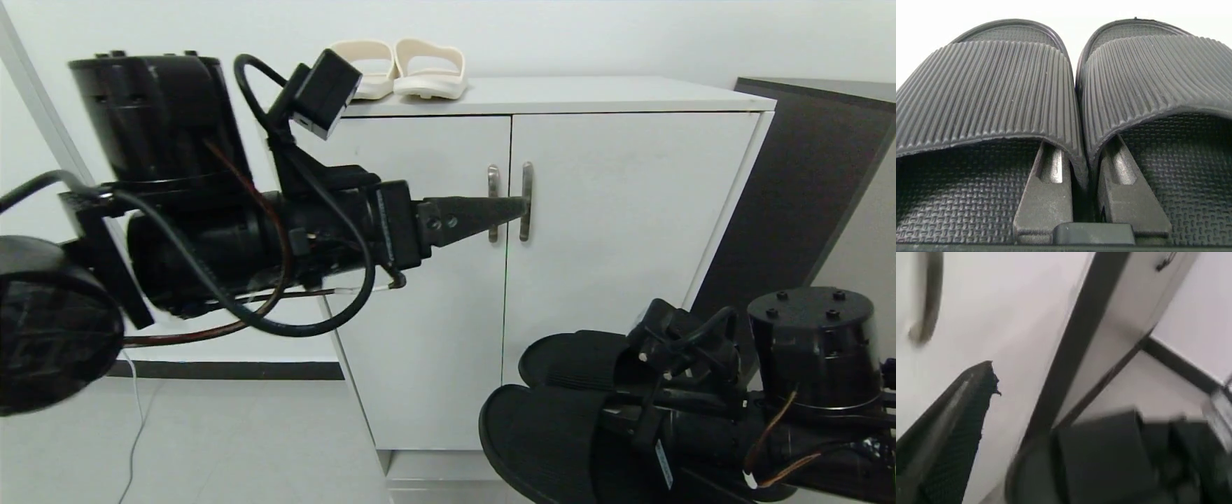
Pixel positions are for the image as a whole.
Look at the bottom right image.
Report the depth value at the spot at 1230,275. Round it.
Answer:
About 90 cm.
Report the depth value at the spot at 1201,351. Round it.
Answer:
About 105 cm.
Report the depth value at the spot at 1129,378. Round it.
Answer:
About 107 cm.
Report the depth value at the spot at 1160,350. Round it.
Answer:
About 112 cm.
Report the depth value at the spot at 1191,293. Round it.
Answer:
About 98 cm.
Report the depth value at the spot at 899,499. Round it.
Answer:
About 7 cm.
